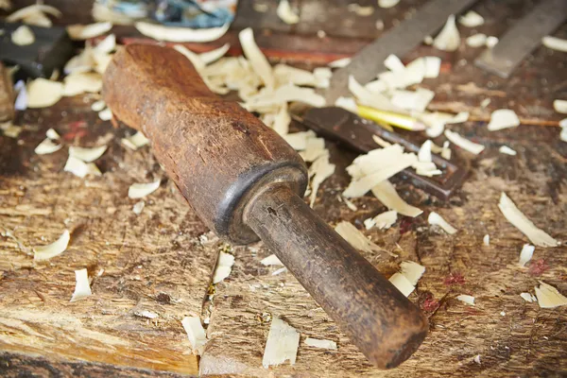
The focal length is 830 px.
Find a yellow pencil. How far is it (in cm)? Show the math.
Position in the image: (390, 118)
Opposite edges: (358, 110), (424, 128)
Size in the image = √((424 - 358)² + (128 - 110)²) = 68 px
Actual size ≈ 4.7 cm
Distance from the camera = focal length · actual size / size in the image = 830 · 4.7 / 68 = 57.4 cm
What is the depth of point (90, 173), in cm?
53.6
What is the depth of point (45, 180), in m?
0.532
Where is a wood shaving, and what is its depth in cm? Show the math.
Position in the image: (180, 32)
Opposite edges: (136, 28), (224, 34)
Size in the image = √((224 - 136)² + (34 - 28)²) = 88 px
Actual size ≈ 6.8 cm
Distance from the camera = focal length · actual size / size in the image = 830 · 6.8 / 88 = 64.1 cm
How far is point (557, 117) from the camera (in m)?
0.574
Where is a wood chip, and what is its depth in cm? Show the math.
Position in the image: (524, 223)
Opposite edges: (500, 201), (556, 246)
Size in the image = √((556 - 500)² + (246 - 201)²) = 72 px
Actual size ≈ 4.4 cm
Distance from the camera = focal length · actual size / size in the image = 830 · 4.4 / 72 = 50.7 cm
